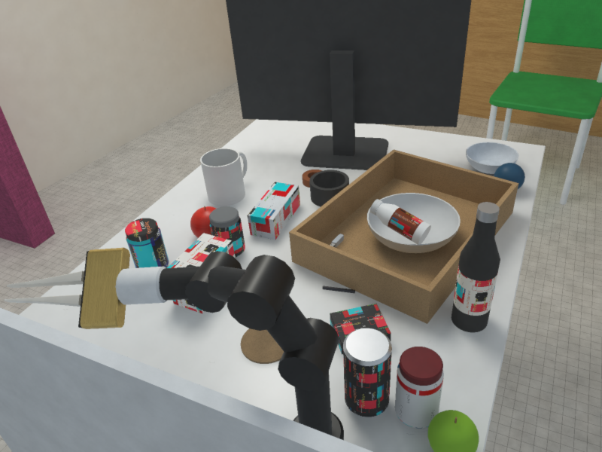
1. How much distance separates the camera from the bottle @ (401, 221)? A rough figure will do.
38 inches.
2. how far away is the jar @ (228, 227) from the camera in this shot
A rough figure will do.
40 inches.
3. What is the distance between the camera and the ball @ (511, 173)? A rough figure will do.
45 inches.
4. Estimate how far from the lens the point at (334, 215) is. A rough figure will do.
43 inches.
5. Quick one: depth of the point at (393, 144)? A rough figure will do.
56 inches.
6. Camera distance of the point at (410, 380)? A rough figure will do.
27 inches.
7. What is the depth value of the point at (424, 203)? A rough figure will do.
44 inches.
8. From this vantage point, how far off is the point at (487, 299)? A rough figure will do.
32 inches.
